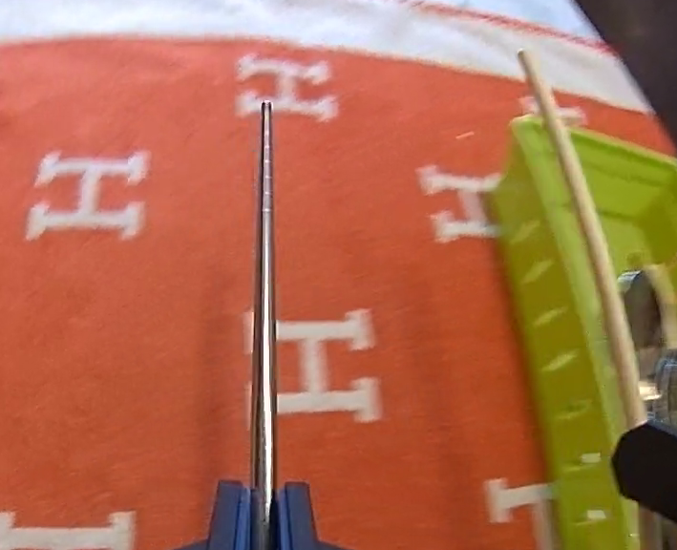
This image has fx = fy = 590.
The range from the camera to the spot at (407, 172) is 10.9 in.
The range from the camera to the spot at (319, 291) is 9.0 in.
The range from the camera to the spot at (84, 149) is 9.2 in.
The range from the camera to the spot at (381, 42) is 13.1 in.
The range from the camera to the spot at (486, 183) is 11.4 in.
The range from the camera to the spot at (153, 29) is 11.4 in.
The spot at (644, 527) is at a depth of 4.9 in.
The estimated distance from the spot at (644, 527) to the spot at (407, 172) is 7.6 in.
